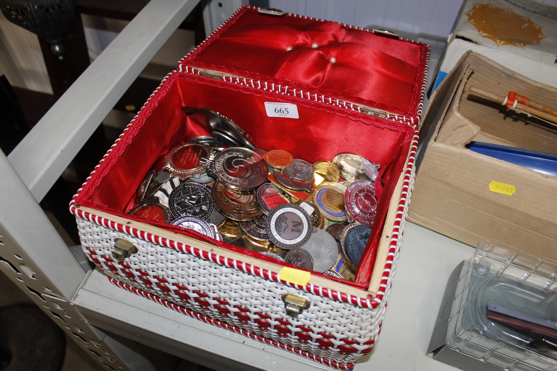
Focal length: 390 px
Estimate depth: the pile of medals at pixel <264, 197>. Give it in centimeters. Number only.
41.0

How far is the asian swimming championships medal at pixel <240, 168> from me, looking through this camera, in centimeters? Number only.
41.6

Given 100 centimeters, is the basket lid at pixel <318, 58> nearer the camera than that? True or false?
True

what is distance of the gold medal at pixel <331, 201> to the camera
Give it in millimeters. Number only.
426

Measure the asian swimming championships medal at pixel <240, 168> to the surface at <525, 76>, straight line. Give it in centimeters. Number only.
32.0

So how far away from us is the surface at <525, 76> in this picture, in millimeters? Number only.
418

